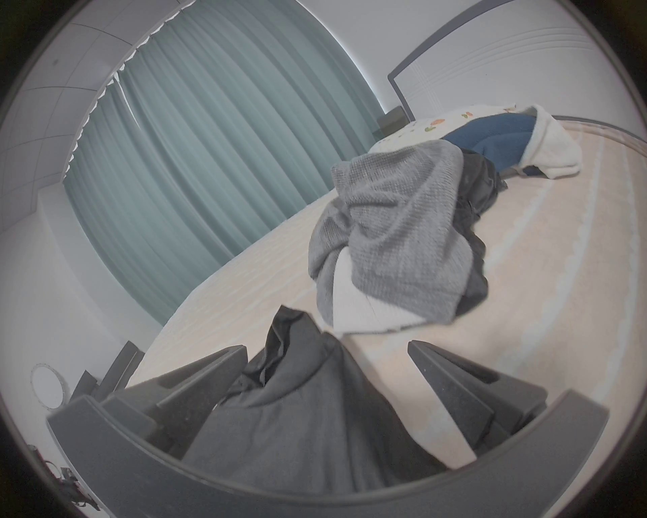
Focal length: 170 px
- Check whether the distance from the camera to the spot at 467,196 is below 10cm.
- nope
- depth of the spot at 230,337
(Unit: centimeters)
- Around 29.5cm.
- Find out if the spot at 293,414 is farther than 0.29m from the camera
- nope
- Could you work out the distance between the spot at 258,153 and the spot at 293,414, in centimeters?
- It's about 141.5cm.
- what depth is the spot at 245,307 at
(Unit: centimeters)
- Roughly 36.3cm from the viewpoint.
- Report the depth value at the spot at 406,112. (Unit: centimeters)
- About 82.2cm.
